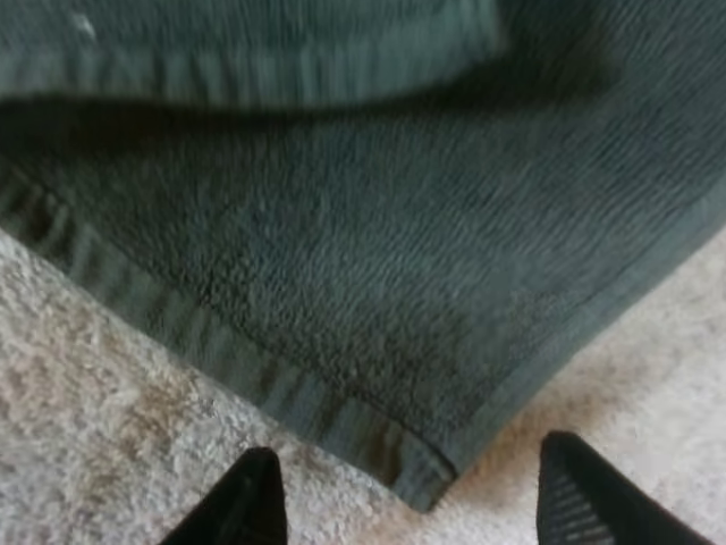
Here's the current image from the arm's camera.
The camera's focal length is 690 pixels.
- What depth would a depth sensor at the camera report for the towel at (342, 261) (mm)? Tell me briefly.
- Estimated at 158 millimeters.
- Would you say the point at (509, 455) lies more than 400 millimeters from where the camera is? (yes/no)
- no
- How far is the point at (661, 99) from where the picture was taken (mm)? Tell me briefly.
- About 159 millimeters from the camera.
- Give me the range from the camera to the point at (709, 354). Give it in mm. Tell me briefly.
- 167 millimeters.
